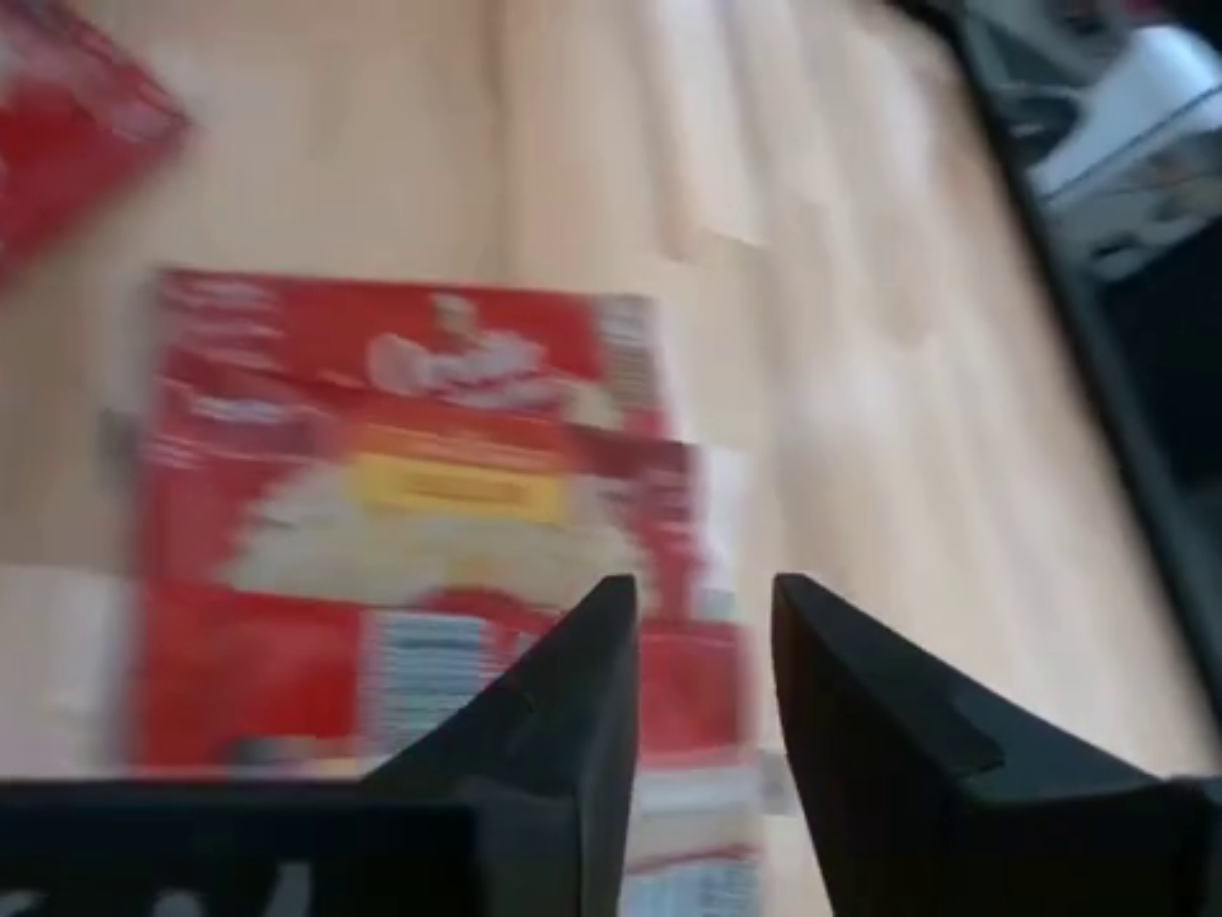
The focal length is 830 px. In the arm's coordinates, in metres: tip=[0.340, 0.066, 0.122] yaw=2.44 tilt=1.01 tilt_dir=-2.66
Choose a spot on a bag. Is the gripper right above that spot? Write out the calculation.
Bag: pixel (400, 510)
Spot straight below the gripper: (400, 769)
Gap right in the picture ≈ -0.016 m
Gap up in the picture ≈ 0.058 m
Picture right, in the arm's axes = (cos(yaw), sin(yaw)) = (cos(2.44), sin(2.44)) = (-0.764, 0.645)
Picture up, in the arm's axes = (-sin(yaw), cos(yaw)) = (-0.645, -0.764)
Move = gap right * picture right + gap up * picture up = -0.016 * (-0.764, 0.645) + 0.058 * (-0.645, -0.764) = (-0.025, -0.055) m
New position = tip + move = (0.340, 0.066) + (-0.025, -0.055) = (0.315, 0.011) m
Distance to move = sqrt((-0.025)^2 + (-0.055)^2) = 0.060 m
Lined up (within 0.02 m)? 0.060 >= 0.02, so no
